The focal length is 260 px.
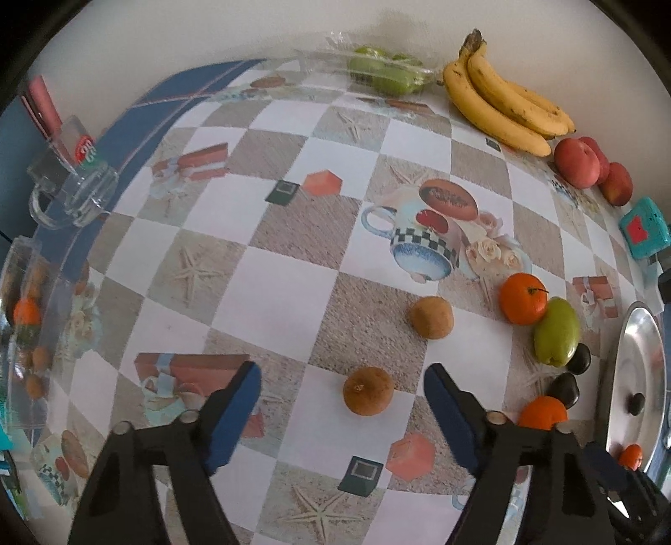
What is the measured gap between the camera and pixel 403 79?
216 mm

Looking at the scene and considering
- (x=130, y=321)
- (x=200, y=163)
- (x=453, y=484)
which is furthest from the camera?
(x=200, y=163)

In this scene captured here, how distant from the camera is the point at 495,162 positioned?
0.209 m

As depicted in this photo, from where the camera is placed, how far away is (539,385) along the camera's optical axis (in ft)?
0.464

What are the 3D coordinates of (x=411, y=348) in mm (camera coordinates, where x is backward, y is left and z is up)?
(-150, -43, -32)

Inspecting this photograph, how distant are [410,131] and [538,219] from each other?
15.5 cm

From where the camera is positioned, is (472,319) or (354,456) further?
(472,319)

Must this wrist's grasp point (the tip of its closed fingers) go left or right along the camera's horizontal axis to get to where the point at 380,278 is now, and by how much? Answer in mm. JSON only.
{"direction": "right", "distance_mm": 26}

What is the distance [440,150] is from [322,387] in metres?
0.232

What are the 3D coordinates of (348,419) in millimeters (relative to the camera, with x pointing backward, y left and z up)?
(-134, -5, -71)

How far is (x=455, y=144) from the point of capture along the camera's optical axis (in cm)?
21.4

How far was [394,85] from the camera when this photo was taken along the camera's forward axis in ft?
0.747

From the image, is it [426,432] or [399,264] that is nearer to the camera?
[426,432]

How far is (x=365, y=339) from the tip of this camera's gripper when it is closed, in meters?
0.027

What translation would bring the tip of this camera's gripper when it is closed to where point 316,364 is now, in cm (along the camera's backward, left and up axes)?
(-1.4, 1.3, -0.5)

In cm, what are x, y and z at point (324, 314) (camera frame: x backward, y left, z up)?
(-15.5, 0.9, -1.2)

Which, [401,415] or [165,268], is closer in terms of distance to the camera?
[401,415]

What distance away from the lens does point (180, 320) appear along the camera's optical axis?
0.489 feet

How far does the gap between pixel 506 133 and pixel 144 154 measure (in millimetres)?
437

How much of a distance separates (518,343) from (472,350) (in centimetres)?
4.3

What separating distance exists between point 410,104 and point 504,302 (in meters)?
0.257

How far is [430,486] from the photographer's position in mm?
119

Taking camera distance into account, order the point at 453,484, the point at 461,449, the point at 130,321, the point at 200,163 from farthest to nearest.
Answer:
the point at 200,163 → the point at 130,321 → the point at 453,484 → the point at 461,449

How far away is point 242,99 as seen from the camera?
23.1 centimetres

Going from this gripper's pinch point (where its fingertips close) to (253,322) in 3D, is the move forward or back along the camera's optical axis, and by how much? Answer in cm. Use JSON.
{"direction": "forward", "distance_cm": 2.1}

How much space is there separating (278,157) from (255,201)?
51mm

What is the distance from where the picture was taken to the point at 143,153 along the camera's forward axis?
8.29 inches
